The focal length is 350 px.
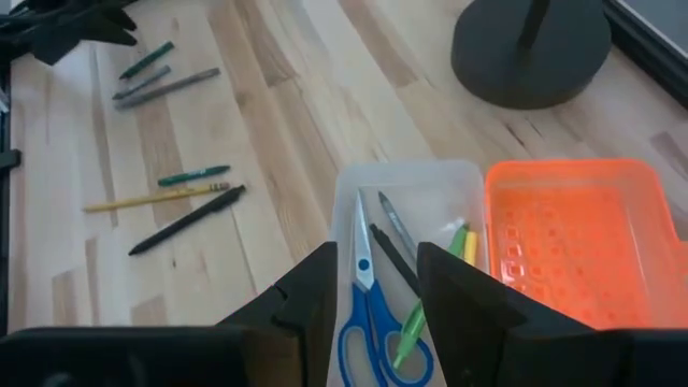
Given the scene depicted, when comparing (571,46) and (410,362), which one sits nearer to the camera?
(410,362)

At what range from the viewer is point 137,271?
1.218ft

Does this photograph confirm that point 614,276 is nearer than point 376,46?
Yes

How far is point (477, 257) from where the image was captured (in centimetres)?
29.6

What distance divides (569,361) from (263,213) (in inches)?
13.56

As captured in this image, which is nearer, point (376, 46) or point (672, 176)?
point (672, 176)

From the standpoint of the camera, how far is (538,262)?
30.1 centimetres

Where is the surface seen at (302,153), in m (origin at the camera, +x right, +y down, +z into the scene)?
(-0.047, -0.047, 0.390)

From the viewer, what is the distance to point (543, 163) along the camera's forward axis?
11.95 inches

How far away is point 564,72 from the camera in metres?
0.341

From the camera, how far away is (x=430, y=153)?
36.2 cm

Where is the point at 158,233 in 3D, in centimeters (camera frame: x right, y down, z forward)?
(-20.2, 4.1, 37.8)

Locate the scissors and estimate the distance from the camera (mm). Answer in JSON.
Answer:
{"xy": [367, 306], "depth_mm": 305}

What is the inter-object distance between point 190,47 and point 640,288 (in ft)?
1.887

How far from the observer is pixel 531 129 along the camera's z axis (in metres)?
0.351

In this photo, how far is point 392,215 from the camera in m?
0.334

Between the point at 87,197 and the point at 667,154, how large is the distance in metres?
0.618

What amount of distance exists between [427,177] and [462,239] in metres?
0.069
